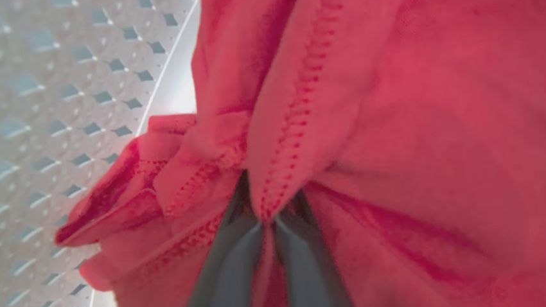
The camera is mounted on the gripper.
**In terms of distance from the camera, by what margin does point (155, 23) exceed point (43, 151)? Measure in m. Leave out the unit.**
0.022

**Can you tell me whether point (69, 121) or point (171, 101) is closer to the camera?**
point (69, 121)

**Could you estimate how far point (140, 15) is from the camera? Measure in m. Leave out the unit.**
0.123

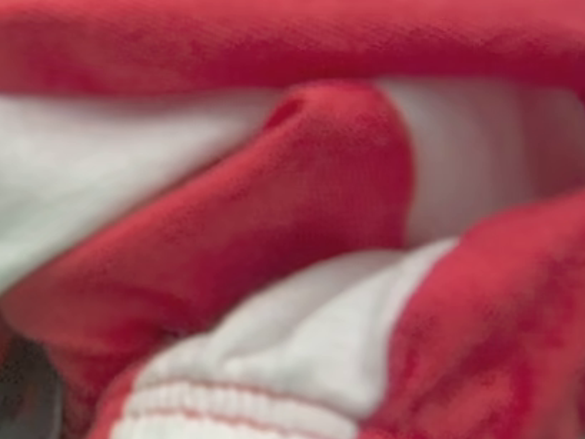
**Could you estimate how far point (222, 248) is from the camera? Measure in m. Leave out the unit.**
0.074

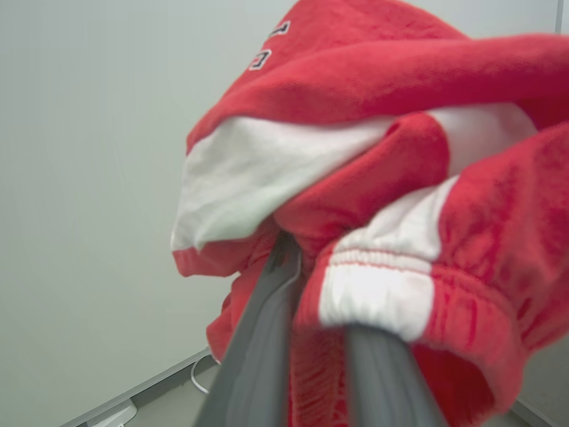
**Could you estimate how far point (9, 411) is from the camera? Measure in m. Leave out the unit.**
0.619

